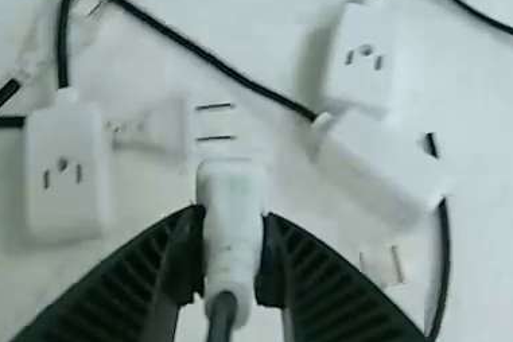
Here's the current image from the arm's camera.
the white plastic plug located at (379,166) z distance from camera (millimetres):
234
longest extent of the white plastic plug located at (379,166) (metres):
0.056
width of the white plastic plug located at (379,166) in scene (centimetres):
3.0
